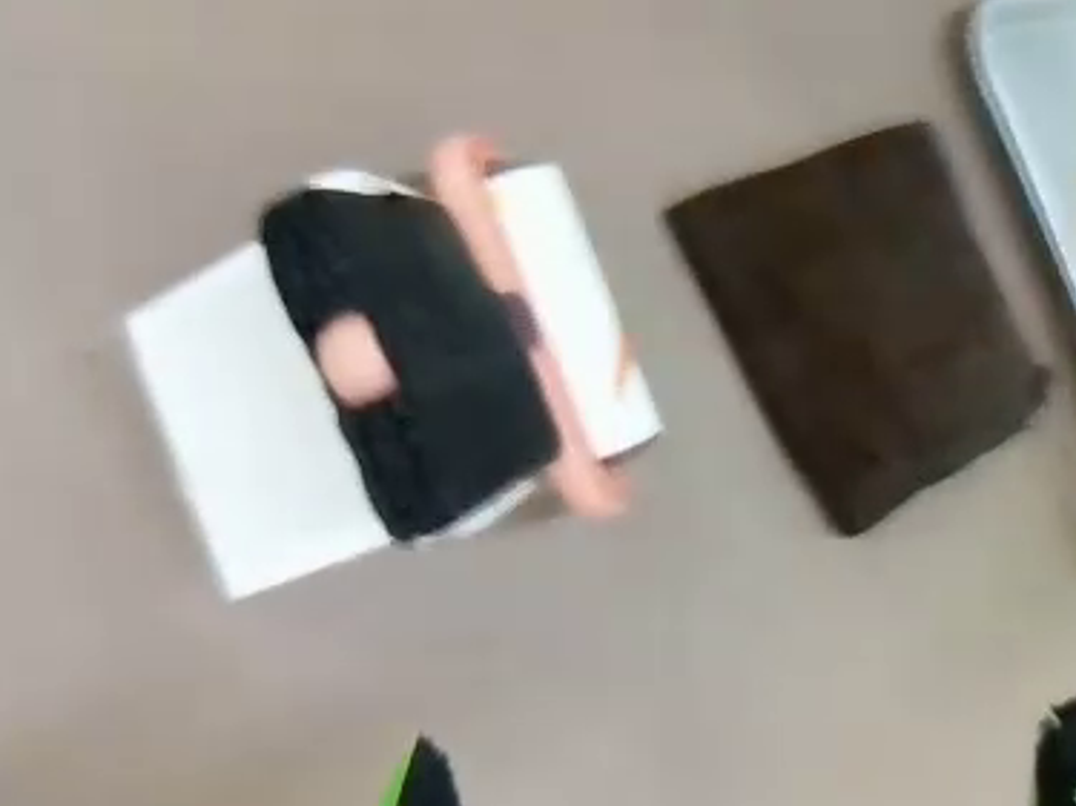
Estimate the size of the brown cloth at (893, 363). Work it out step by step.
Actual span ≈ 16.1 cm
Opposite edges: (794, 165), (949, 475)
Apparent span = √((949 - 794)² + (475 - 165)²) = 347 px
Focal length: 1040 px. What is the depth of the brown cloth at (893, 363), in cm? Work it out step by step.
Distance from the camera = focal length × actual span / apparent span = 1040 × 16.1 / 347 = 48.3 cm
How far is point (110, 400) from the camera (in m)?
0.324
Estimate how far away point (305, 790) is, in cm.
33.7
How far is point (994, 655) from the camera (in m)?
0.492
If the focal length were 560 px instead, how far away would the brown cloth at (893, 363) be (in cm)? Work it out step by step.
Distance from the camera = focal length × actual span / apparent span = 560 × 16.1 / 347 = 26.0 cm
